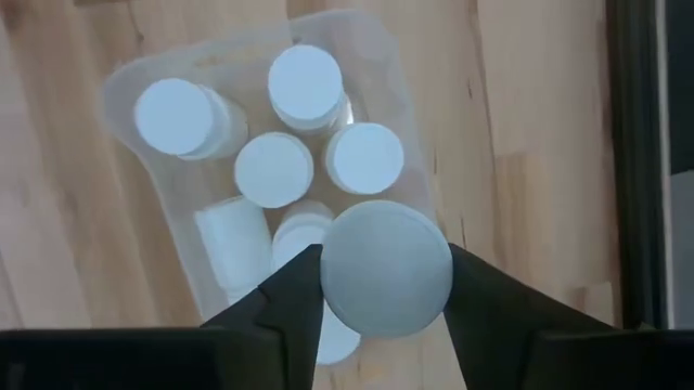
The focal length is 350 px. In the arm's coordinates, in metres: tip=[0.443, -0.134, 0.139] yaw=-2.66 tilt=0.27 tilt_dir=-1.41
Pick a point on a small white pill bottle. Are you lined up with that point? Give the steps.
Small white pill bottle: pixel (387, 269)
Where the gripper would land: (382, 257)
Offset right in the image ≈ -0.002 m
Offset up in the image ≈ 0.002 m
Image right, in the arm's axes = (cos(yaw), sin(yaw)) = (cos(-2.66), sin(-2.66)) = (-0.886, -0.463)
Image up, in the arm's axes = (-sin(yaw), cos(yaw)) = (0.463, -0.886)
Move = offset right × image right + offset up × image up = -0.002 × (-0.886, -0.463) + 0.002 × (0.463, -0.886) = (0.003, -0.001) m
Goal = tip + move = (0.443, -0.134) + (0.003, -0.001) = (0.446, -0.135) m
Length of the move = √(0.003² + (-0.001)²) = 0.003 m
Lined up (within 0.02 m)? 0.003 < 0.02, so yes
